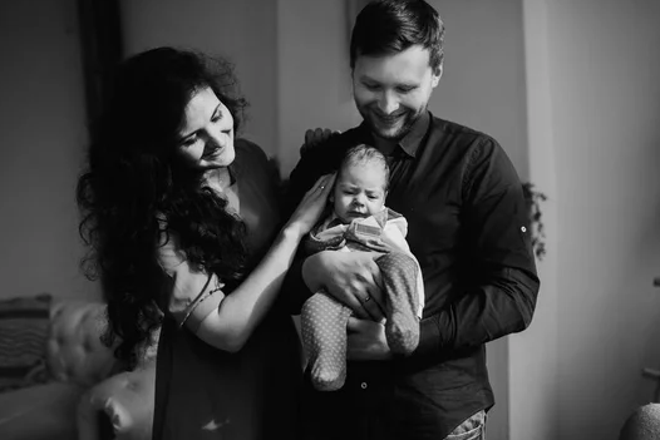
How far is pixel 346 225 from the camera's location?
1313 millimetres

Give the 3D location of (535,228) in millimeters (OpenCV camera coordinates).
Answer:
(759, 32, 2387)

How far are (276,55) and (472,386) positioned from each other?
1.89 meters

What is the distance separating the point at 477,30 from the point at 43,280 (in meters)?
3.20

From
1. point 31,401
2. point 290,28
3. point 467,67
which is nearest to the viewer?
point 467,67

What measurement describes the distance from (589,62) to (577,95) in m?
0.12

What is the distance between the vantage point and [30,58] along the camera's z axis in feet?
13.1

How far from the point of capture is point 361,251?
1270 mm

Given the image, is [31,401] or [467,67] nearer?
[467,67]

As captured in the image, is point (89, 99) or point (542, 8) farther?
point (89, 99)

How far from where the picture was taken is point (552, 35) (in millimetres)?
2350

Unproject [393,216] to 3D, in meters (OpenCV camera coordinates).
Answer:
(0.13, -0.01, 1.30)

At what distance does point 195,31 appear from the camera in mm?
3286

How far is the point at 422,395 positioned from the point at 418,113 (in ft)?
1.84

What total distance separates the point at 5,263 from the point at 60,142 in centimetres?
83

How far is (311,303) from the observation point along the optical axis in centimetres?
121

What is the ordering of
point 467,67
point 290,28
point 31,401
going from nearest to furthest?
point 467,67
point 290,28
point 31,401

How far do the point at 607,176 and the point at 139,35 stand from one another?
108 inches

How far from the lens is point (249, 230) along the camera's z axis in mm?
1418

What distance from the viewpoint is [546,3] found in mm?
2334

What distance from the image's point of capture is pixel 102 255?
4.57 ft

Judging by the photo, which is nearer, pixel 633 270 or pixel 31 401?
pixel 633 270

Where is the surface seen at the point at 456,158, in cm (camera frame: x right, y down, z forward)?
(25, -12, 127)
